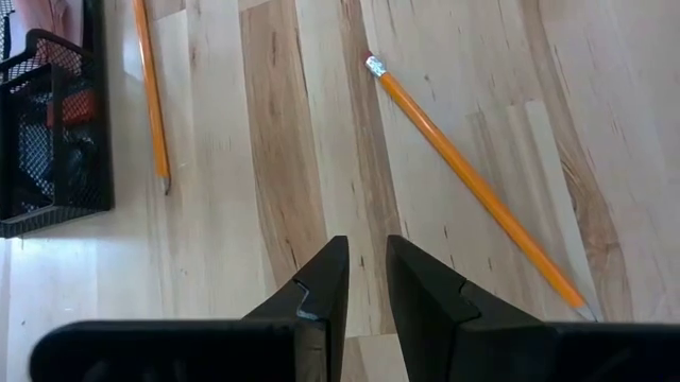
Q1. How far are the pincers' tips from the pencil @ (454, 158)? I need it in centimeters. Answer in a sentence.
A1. The pencil @ (454, 158) lies roughly 10.4 cm from the fingertips.

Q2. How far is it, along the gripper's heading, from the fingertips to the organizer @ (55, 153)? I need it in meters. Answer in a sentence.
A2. The forward offset of the organizer @ (55, 153) from the gripper's fingertips along the approach axis is 0.127 m.

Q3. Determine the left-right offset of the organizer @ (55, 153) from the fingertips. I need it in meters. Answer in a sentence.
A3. The horizontal offset in the image from the tool tip to the organizer @ (55, 153) is 0.204 m to the left.

